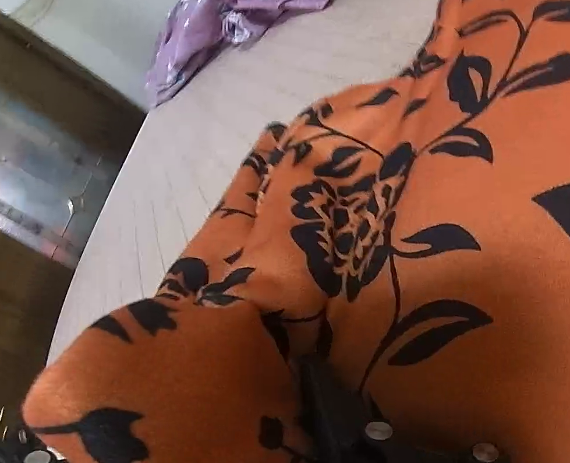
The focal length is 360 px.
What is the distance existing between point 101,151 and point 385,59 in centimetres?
96.7

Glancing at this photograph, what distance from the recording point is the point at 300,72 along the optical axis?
14.81 inches

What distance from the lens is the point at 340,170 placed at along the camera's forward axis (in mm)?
169

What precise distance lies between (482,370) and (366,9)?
1.430 ft

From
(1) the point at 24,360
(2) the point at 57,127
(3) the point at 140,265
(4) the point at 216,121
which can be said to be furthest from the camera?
(2) the point at 57,127

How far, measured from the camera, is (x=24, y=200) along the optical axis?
0.780 meters

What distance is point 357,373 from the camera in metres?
0.105

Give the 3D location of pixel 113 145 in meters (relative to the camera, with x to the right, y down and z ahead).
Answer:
(-0.538, -0.287, 1.028)

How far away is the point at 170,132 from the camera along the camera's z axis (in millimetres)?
555

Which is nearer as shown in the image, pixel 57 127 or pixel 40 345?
pixel 40 345

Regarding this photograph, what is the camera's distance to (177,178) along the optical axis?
428 mm

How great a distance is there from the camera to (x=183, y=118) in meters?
0.548

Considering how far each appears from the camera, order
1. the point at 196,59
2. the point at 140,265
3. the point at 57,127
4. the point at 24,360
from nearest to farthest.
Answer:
the point at 140,265, the point at 196,59, the point at 24,360, the point at 57,127

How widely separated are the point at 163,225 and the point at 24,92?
875mm

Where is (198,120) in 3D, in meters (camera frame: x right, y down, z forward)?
(-0.123, -0.165, 0.496)

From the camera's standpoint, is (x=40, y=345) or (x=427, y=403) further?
(x=40, y=345)

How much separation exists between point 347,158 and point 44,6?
4.162ft

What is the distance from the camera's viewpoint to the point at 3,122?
2.465 feet

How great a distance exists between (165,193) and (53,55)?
910 mm

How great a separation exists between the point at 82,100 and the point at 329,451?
3.949 feet

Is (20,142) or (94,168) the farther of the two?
(94,168)

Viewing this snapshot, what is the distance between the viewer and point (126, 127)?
1.076 meters

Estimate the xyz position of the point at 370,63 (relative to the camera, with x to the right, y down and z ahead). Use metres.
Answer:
(0.081, -0.158, 0.303)
